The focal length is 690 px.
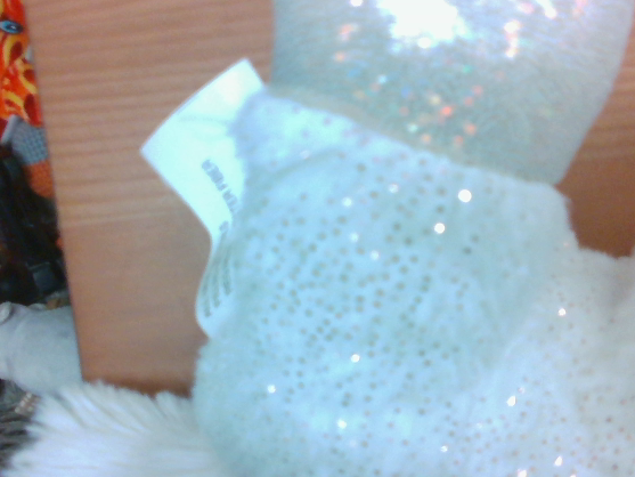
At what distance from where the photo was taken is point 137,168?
15.8cm

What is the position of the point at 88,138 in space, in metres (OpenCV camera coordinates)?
(-0.052, -0.023, 0.158)

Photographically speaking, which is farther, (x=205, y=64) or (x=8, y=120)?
(x=8, y=120)

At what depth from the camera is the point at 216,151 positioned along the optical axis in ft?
0.483

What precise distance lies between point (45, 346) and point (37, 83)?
0.438m

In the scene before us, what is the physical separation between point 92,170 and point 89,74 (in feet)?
0.071

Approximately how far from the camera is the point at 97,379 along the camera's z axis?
158 mm

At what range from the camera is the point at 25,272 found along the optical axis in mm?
570

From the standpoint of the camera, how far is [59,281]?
1.906 feet

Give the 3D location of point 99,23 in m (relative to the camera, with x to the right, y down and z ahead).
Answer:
(-0.049, -0.048, 0.158)

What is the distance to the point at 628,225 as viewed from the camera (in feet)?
0.485

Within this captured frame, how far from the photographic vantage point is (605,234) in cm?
14.8

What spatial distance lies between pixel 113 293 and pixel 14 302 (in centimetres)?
47.4

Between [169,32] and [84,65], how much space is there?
0.067ft

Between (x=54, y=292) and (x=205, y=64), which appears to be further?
(x=54, y=292)

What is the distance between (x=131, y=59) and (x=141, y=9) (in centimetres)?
1.1

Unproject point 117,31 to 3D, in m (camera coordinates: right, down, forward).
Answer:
(-0.045, -0.047, 0.157)

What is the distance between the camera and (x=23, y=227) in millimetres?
566

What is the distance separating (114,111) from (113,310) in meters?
0.045

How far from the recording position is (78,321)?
15.9 cm

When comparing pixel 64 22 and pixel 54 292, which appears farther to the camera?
pixel 54 292
